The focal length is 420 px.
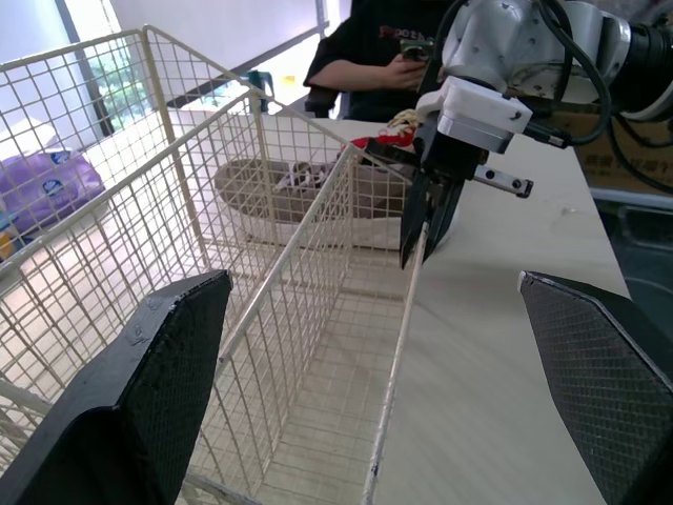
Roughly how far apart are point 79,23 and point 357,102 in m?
0.682

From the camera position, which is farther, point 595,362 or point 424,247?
point 424,247

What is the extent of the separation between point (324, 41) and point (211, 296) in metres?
1.229

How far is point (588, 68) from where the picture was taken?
0.268 m

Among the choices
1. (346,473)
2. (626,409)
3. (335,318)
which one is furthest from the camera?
(335,318)

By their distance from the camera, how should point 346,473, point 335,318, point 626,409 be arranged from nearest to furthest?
1. point 626,409
2. point 346,473
3. point 335,318

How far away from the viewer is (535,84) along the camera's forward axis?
0.989 ft

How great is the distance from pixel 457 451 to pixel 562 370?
0.719ft

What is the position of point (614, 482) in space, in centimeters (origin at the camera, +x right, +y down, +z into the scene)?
(4.5, 3.7, 6.6)

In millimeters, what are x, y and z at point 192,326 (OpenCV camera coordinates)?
(-27, 14, 78)

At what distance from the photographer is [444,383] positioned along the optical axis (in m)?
0.313

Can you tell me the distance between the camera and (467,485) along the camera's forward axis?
25.2 centimetres

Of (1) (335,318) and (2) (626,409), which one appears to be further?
(1) (335,318)

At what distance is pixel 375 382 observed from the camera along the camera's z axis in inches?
12.47

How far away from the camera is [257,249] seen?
17.12 inches

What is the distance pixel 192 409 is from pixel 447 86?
227 millimetres

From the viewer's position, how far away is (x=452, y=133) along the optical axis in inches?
9.52

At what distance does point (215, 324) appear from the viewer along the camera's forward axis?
0.090 meters

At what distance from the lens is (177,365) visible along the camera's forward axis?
0.231 ft

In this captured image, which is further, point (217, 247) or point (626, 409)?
point (217, 247)

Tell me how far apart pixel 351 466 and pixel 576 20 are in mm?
333

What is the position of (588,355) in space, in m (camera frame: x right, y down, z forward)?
(0.044, 0.018, 0.073)

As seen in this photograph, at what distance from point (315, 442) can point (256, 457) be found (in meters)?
0.040
